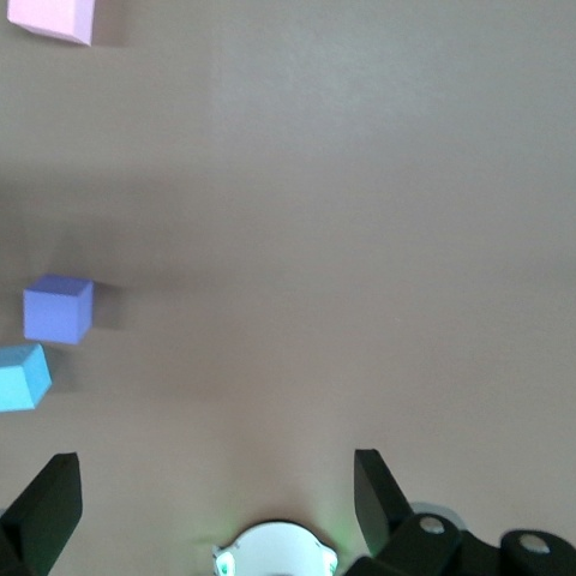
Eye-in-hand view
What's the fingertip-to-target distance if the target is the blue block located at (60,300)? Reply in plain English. Around 41.4cm, I'd say.
